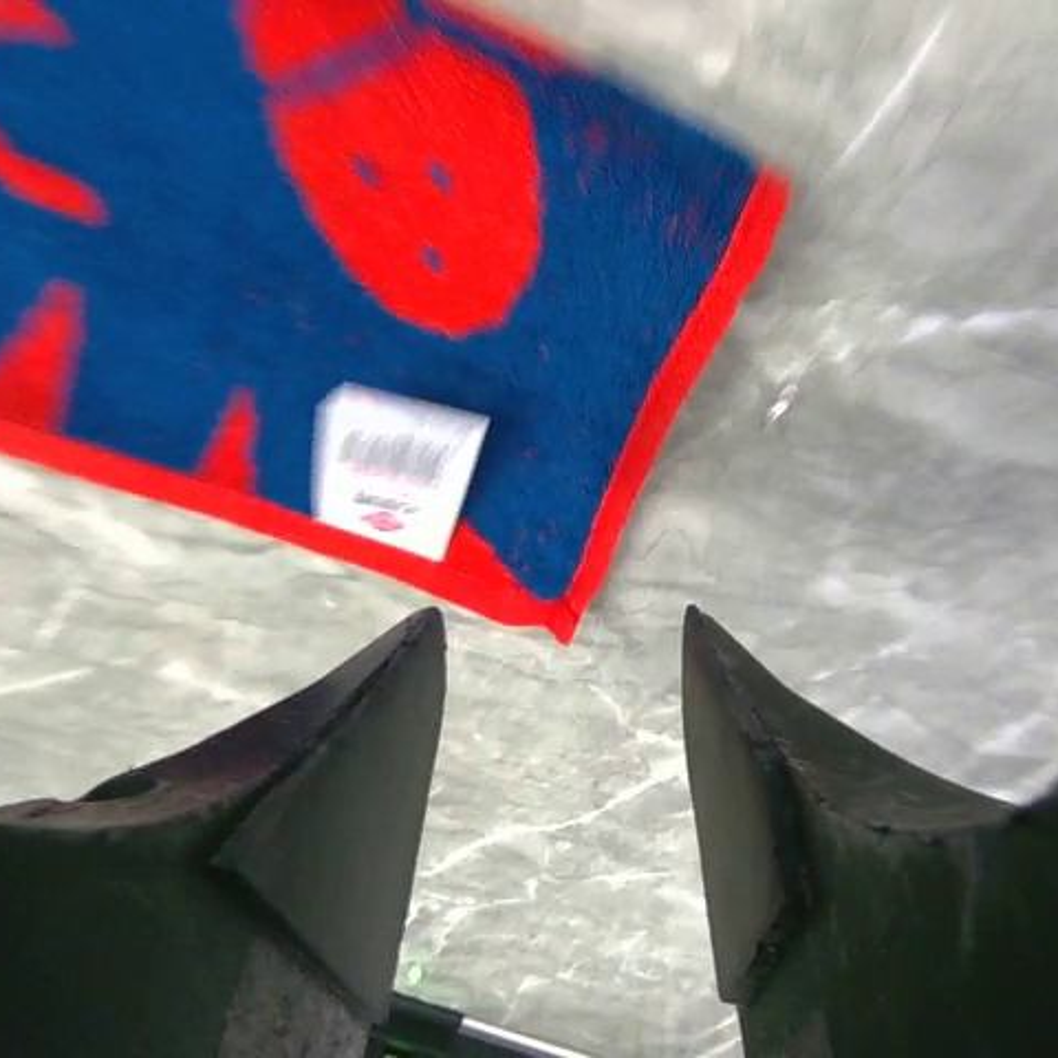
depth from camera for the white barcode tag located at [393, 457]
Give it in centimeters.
about 19.7 centimeters
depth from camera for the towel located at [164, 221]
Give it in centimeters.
about 17.4 centimeters
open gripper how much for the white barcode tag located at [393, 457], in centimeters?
about 3.5 centimeters
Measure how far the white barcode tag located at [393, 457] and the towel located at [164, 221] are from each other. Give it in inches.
about 2.6 inches
